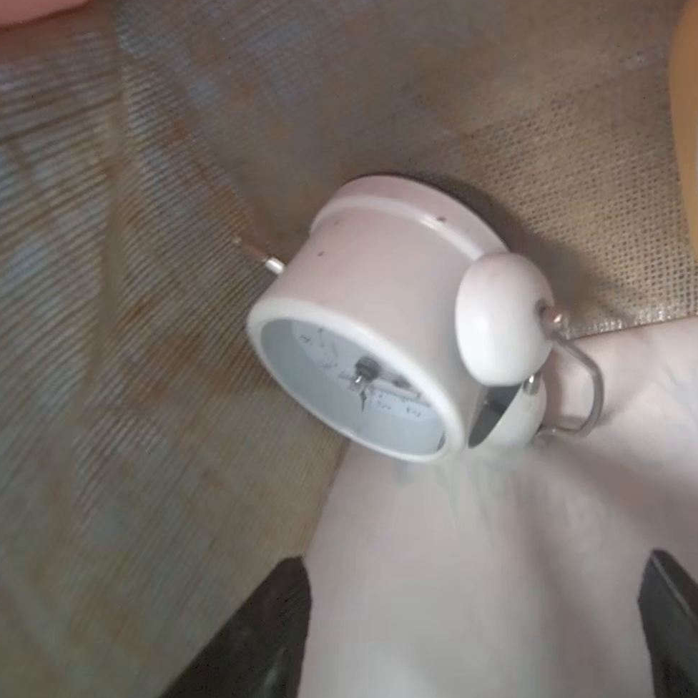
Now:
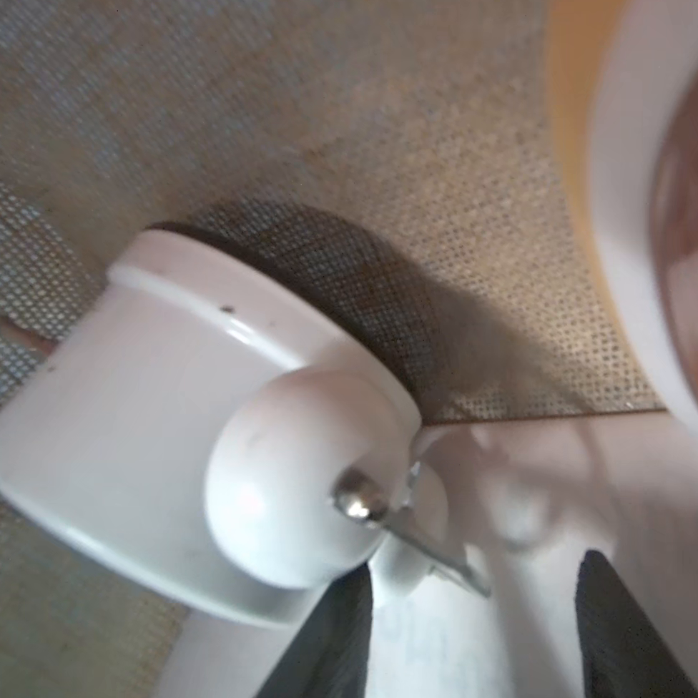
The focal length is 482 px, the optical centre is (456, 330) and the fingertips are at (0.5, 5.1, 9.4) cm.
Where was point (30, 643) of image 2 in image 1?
[240, 487]
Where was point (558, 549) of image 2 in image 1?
[630, 411]
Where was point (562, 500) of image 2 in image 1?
[628, 379]
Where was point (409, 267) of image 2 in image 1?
[515, 222]
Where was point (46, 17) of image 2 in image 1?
[301, 37]
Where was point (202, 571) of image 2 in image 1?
[440, 371]
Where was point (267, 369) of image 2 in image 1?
[464, 259]
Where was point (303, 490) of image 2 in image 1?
[517, 310]
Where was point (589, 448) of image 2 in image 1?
[644, 342]
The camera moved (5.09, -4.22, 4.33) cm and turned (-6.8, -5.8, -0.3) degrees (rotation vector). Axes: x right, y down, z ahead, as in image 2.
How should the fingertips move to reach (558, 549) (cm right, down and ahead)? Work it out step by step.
In image 1: (630, 411)
Lens distortion: small
With the camera's turn undone = (630, 411) rotated by (6.8, 5.8, 0.3) degrees = (684, 356)
Shift in y = 356 - 549 = -193 px
Pixels from centre = 356 - 330 = 26 px
Depth = (focal length · move down - pixels from centre · move ahead) / shift = (482 · (-4.22) - 26 · 4.33) / (-193) = (-2034.04 - 112.58) / (-193) = -2146.62 / (-193) = 11.1 cm
Right of the camera ≈ 2.3 cm
Down from the camera ≈ 4.7 cm
Offset = (right, down, depth) - fingertips = (2.3, 4.7, 11.1) - (0.5, 5.1, 9.4) = (1.8, -0.4, 1.7) cm
Between the fingers? no
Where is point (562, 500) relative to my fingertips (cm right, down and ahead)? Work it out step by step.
In image 1: (628, 379)
Lens distortion: small
With the camera's turn undone = (628, 379) rotated by (6.8, 5.8, 0.3) degrees = (684, 324)
Shift in y = 324 - 500 = -176 px
Pixels from centre = 324 - 330 = -6 px
Depth = (focal length · move down - pixels from centre · move ahead) / shift = (482 · (-4.22) - (-6) · 4.33) / (-176) = (-2034.04 - (-25.98)) / (-176) = -2008.06 / (-176) = 11.4 cm
Right of the camera ≈ 2.5 cm
Down from the camera ≈ 3.8 cm
Offset = (right, down, depth) - fingertips = (2.5, 3.8, 11.4) - (0.5, 5.1, 9.4) = (2.0, -1.3, 2.0) cm
Between the fingers? no
